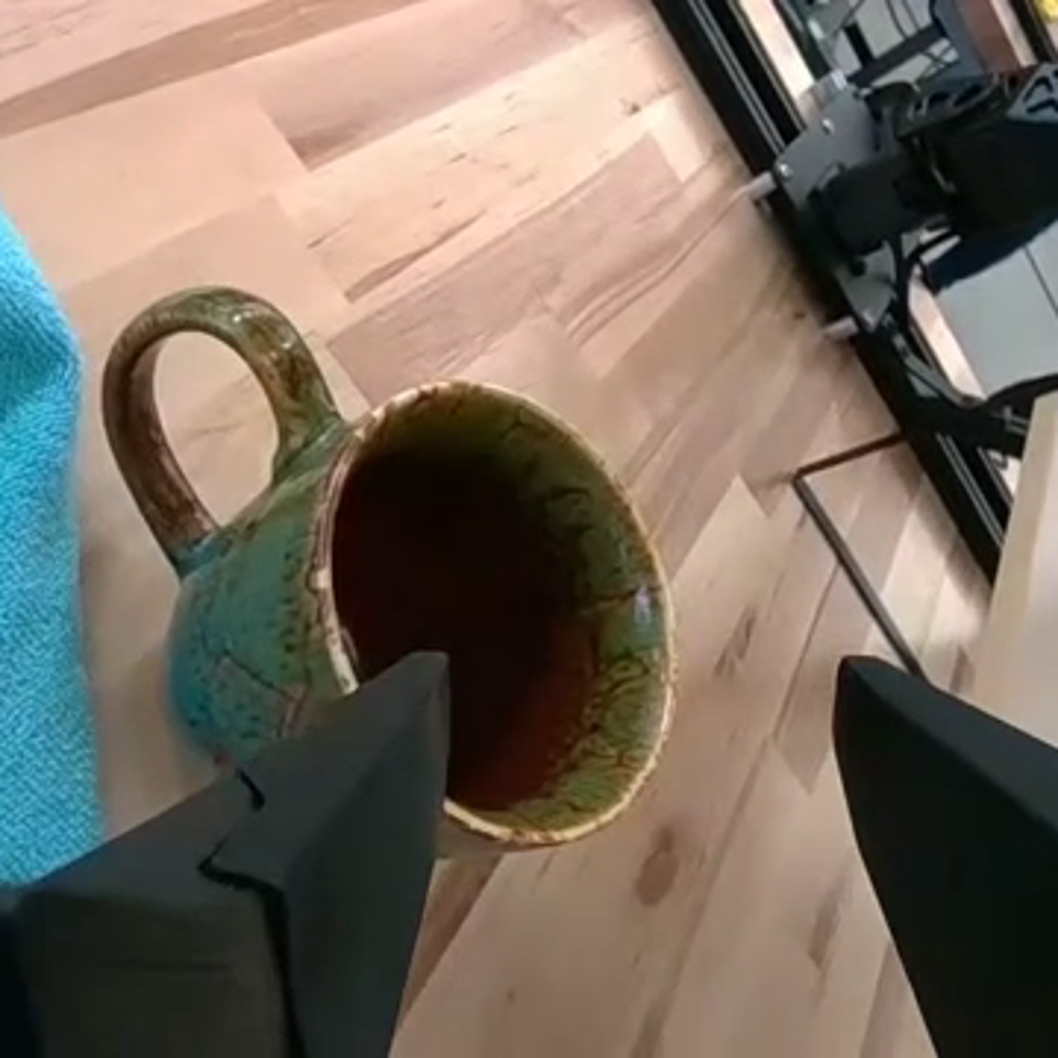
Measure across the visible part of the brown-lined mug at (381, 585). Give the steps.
True size ≈ 14.2 cm
Edge pixels: (134, 492), (670, 695)
Size in the image = √((670 - 134)² + (695 - 492)²) = 573 px
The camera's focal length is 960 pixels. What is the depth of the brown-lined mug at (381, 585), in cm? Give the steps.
Distance from the camera = focal length · true size / size in the image = 960 · 14.2 / 573 = 23.8 cm
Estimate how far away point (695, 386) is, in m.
0.50
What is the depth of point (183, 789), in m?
0.26
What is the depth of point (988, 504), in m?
0.70
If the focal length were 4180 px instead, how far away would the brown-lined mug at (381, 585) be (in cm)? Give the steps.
Distance from the camera = focal length · true size / size in the image = 4180 · 14.2 / 573 = 103.6 cm
